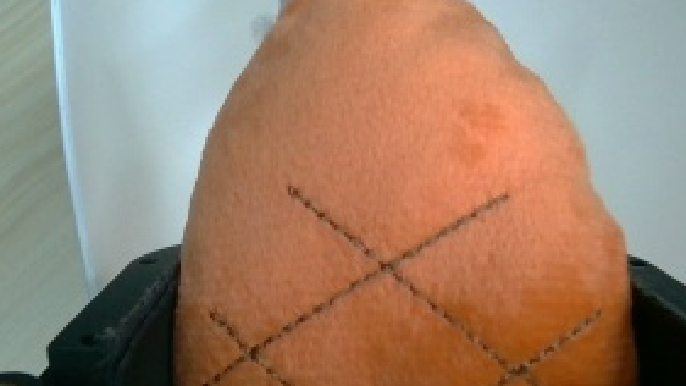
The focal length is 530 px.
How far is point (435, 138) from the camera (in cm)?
7.1
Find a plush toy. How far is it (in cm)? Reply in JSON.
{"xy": [406, 360], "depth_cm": 6.8}
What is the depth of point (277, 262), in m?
0.07
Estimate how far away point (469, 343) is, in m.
0.07
